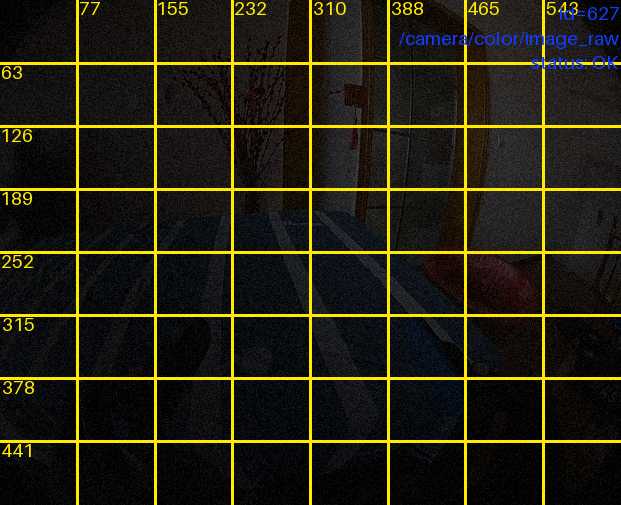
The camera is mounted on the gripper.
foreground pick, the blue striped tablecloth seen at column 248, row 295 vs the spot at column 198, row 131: the blue striped tablecloth seen at column 248, row 295
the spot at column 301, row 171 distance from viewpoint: 101.0 cm
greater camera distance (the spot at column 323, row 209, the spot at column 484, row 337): the spot at column 323, row 209
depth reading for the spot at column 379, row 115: 126.1 cm
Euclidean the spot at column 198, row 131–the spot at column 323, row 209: 69.0 cm
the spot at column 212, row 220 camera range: 61.0 cm
